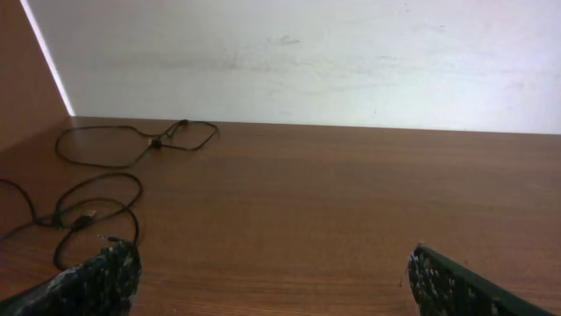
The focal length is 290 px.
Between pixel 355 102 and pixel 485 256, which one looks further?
pixel 355 102

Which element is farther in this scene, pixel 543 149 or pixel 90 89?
pixel 90 89

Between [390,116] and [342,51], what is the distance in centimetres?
17.2

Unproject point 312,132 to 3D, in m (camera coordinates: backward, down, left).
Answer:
(-0.588, -0.054, -0.065)

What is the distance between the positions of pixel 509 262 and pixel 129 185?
494 millimetres

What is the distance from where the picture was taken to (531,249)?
31.8cm

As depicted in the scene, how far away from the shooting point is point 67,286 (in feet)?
0.21

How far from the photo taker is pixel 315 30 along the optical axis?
533 mm

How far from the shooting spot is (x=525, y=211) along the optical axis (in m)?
0.37

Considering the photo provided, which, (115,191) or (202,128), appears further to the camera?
(202,128)

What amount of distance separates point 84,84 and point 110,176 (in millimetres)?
317

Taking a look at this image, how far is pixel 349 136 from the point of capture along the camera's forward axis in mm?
572

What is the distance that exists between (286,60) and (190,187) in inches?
12.33

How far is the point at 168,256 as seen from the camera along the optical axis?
309 mm

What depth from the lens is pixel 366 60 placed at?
0.55m

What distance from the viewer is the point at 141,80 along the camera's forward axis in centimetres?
61.2

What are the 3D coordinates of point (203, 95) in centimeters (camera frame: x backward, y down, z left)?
(-61.6, -13.7, 16.7)
